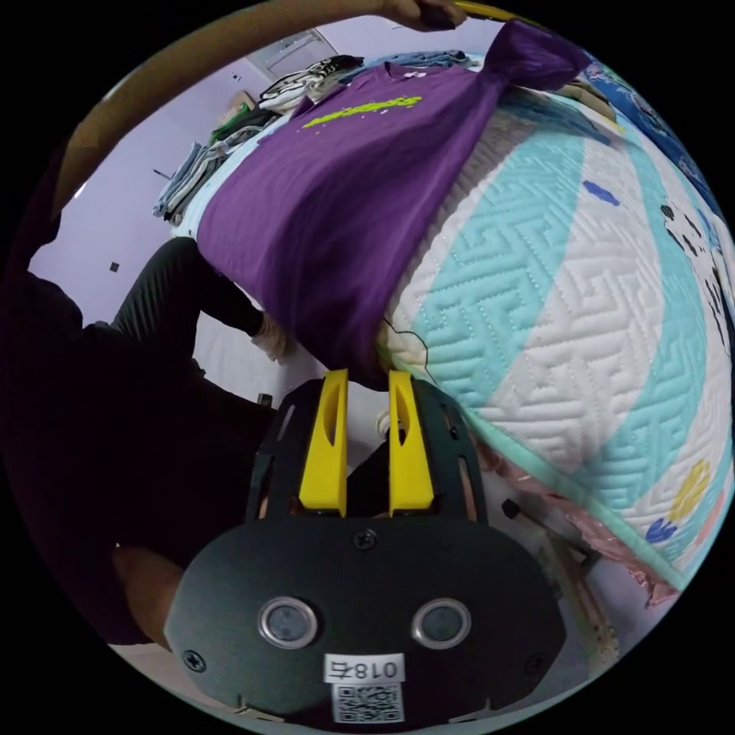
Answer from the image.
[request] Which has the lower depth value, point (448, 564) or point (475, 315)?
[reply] point (448, 564)
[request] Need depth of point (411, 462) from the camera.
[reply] 7.1cm
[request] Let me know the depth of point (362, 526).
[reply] 4.8cm
